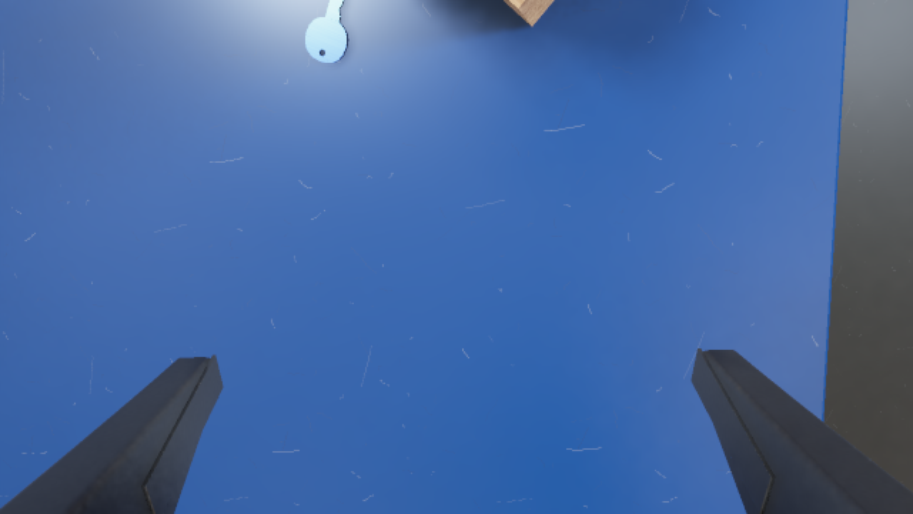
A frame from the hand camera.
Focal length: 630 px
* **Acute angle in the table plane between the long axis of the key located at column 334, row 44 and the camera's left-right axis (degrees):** 78
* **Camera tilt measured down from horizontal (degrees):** 71
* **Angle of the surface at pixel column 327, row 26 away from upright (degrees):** 89
